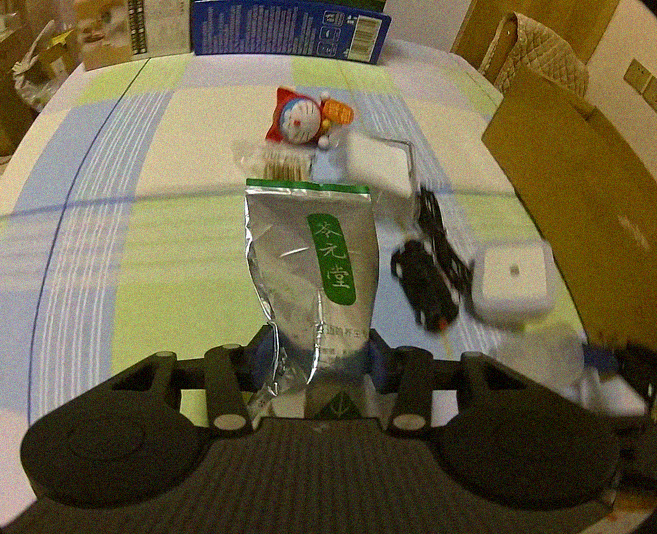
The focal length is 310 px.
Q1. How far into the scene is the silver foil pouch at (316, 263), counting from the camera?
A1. approximately 5.6 inches

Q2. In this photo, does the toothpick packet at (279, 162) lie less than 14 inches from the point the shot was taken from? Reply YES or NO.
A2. YES

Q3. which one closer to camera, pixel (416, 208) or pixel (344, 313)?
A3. pixel (344, 313)

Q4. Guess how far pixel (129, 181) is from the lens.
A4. approximately 8.6 inches

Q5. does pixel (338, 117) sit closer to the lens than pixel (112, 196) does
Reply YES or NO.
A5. NO

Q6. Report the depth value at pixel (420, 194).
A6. approximately 9.5 inches

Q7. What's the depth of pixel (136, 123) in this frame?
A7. approximately 10.1 inches

